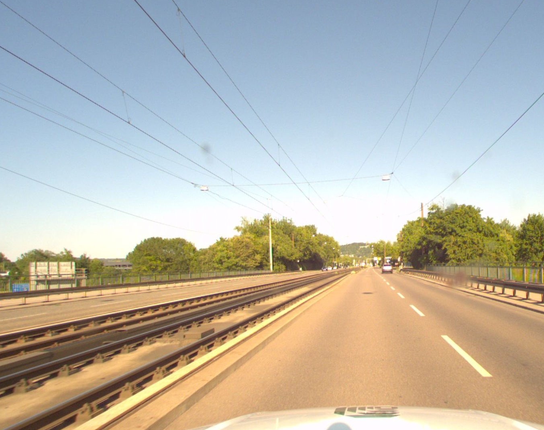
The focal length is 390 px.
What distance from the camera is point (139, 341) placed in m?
8.26

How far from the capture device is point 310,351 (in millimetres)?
6651

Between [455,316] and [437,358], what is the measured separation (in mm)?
4976

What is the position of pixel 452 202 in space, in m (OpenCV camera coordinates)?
(27.61, -2.10, 55.64)

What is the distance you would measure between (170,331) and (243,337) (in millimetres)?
2287

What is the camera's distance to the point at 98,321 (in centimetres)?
1204

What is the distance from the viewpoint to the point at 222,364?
18.5ft

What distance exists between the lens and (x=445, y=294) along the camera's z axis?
17.1 meters

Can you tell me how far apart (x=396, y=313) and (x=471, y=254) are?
43.3m

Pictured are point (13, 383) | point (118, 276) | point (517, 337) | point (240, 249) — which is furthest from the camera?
point (240, 249)

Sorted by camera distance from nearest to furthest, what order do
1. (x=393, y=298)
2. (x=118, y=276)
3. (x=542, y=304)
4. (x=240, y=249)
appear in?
(x=542, y=304), (x=393, y=298), (x=118, y=276), (x=240, y=249)

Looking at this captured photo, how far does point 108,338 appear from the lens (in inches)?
337

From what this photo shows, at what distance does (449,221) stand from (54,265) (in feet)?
178

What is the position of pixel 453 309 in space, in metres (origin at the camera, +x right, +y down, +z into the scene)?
(5.65, 2.88, 11.06)

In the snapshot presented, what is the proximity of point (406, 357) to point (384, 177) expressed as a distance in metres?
23.5

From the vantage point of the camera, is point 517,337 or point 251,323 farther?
point 251,323

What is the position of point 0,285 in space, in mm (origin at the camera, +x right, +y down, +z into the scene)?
(-14157, 3942, 24723)

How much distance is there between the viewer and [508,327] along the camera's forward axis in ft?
25.7

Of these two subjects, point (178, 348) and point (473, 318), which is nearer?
point (178, 348)

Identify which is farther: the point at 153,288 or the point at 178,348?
the point at 153,288

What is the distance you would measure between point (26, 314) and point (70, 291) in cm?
793

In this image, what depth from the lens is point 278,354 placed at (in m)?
6.59

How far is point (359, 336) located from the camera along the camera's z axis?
7.75 m
